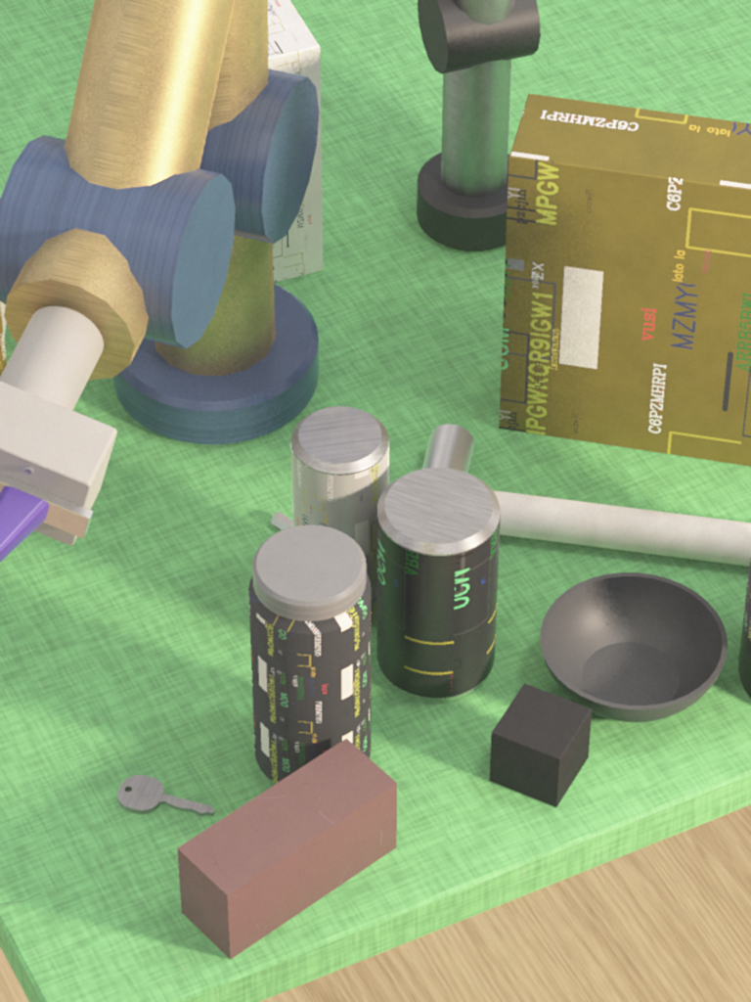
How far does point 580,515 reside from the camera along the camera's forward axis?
188.5cm

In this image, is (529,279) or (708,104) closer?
(529,279)

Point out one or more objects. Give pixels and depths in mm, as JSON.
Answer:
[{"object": "key", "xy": [154, 797], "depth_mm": 1762}, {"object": "can", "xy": [437, 582], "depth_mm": 1747}]

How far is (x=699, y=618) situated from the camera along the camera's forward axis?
71.89 inches

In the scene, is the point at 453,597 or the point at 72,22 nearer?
the point at 453,597

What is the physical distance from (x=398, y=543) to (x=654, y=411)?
10.23 inches

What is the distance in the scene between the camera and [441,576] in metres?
1.743

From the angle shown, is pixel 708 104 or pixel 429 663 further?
pixel 708 104

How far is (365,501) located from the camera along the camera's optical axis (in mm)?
1777

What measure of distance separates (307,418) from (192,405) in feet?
0.562

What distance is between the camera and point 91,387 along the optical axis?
78.64 inches

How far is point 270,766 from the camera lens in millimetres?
1760

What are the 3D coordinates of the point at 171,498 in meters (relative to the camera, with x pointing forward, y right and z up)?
(1.929, -0.120, 0.001)

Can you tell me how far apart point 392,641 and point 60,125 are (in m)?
0.550

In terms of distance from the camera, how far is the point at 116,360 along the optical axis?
1.745 m

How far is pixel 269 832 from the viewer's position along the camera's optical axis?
5.516ft

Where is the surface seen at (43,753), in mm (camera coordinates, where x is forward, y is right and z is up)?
(1788, -181, -138)

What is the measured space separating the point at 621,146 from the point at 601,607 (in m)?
0.258
